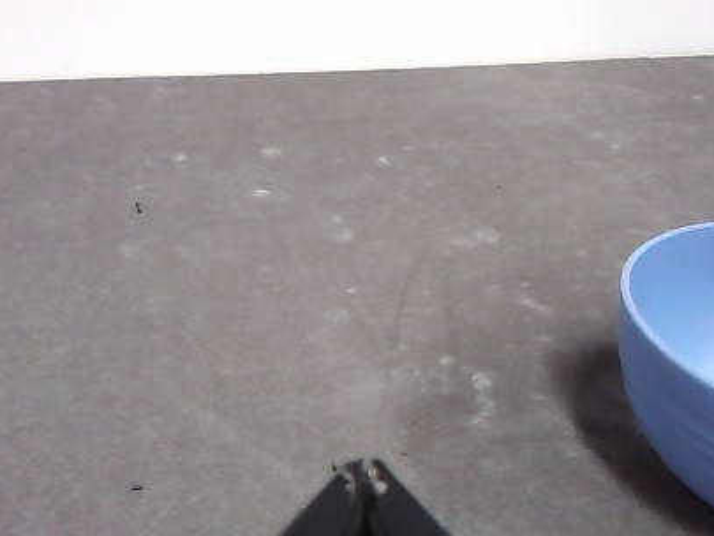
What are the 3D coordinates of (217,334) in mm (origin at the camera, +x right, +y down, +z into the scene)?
(-67, 32, 384)

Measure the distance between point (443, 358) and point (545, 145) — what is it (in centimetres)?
30.7

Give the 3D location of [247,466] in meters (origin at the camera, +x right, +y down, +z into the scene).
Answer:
(-0.042, 0.077, 0.305)

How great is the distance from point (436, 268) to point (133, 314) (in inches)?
6.48

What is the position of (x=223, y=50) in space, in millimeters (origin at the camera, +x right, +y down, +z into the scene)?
(-125, -203, 770)

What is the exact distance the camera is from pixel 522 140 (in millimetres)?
636

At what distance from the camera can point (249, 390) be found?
1.137 ft

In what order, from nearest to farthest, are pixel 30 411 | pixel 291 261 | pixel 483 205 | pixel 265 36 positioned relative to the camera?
1. pixel 30 411
2. pixel 291 261
3. pixel 483 205
4. pixel 265 36

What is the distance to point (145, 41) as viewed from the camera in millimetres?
751

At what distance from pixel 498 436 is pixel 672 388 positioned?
89mm

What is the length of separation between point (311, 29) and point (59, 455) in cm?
56.2

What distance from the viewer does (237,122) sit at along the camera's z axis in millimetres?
659

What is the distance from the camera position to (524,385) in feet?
1.162

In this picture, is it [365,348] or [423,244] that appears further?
[423,244]

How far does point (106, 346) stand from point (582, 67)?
615 millimetres

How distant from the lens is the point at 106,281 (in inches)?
16.77

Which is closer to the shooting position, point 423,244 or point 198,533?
point 198,533

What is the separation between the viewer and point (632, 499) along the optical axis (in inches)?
11.56

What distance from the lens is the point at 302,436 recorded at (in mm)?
320

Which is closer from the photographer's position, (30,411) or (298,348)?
(30,411)

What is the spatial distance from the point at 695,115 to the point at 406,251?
0.370 m

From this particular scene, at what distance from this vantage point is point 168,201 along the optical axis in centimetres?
51.8

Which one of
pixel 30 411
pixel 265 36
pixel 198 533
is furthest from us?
pixel 265 36
